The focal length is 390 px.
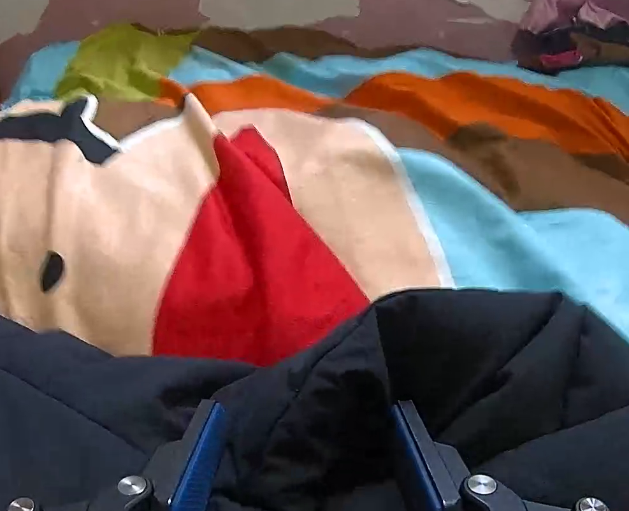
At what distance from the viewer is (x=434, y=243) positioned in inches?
8.42

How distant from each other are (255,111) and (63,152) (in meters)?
0.197

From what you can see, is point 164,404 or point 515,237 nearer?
point 164,404

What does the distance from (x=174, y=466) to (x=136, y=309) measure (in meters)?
0.123

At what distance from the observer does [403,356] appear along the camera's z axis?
0.362 feet

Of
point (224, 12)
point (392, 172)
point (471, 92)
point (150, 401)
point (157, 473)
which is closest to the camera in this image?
point (157, 473)

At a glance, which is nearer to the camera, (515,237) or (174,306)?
(174,306)

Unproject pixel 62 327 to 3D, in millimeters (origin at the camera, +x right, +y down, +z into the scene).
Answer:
(-139, 35, 180)

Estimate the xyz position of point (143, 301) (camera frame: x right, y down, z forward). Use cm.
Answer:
(-8.7, 2.2, 18.5)

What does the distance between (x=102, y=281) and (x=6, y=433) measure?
0.108 metres

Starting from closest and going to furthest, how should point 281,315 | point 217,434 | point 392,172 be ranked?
point 217,434 < point 281,315 < point 392,172

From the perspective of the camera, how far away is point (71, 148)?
278 millimetres

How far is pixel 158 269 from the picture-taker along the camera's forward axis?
0.198 meters

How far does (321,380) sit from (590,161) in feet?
1.428

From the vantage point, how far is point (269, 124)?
0.341 meters

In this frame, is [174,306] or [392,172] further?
[392,172]

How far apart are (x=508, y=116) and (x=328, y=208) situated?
32.3 cm

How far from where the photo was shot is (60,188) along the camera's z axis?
0.242m

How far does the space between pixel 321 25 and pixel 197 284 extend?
2.638 feet

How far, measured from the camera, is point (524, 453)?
0.086m

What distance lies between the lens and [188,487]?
0.073m

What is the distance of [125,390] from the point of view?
0.406 feet

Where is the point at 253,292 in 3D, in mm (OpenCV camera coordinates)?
(-29, 17, 182)
